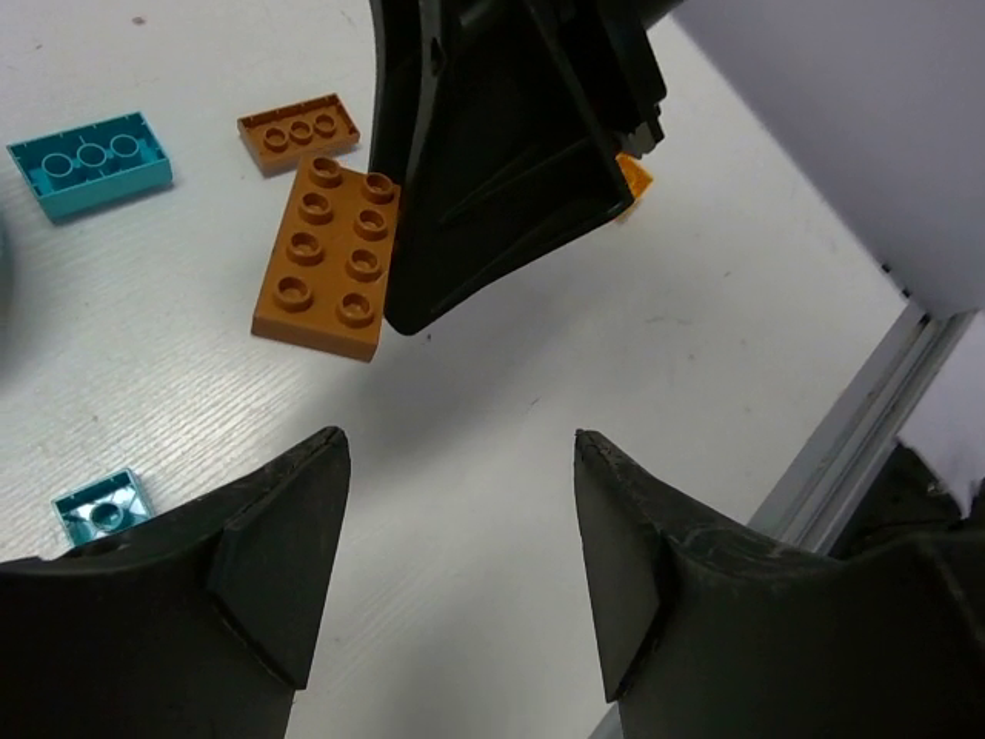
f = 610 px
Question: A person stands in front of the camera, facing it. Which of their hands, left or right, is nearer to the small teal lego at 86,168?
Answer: right

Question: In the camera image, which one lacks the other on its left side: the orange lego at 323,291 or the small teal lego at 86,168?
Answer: the small teal lego

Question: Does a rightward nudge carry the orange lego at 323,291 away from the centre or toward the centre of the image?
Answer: toward the centre

